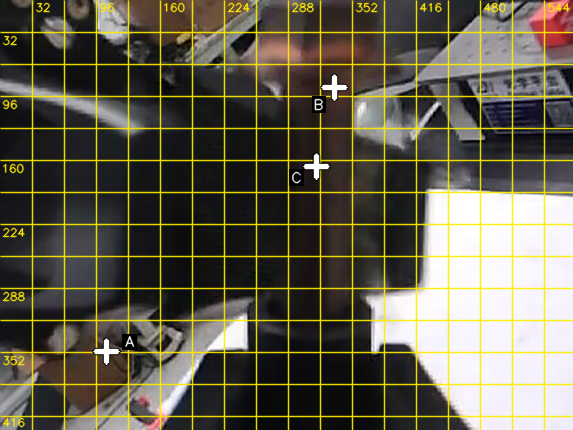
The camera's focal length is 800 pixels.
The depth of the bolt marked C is 0.10 m.
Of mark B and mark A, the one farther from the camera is mark A.
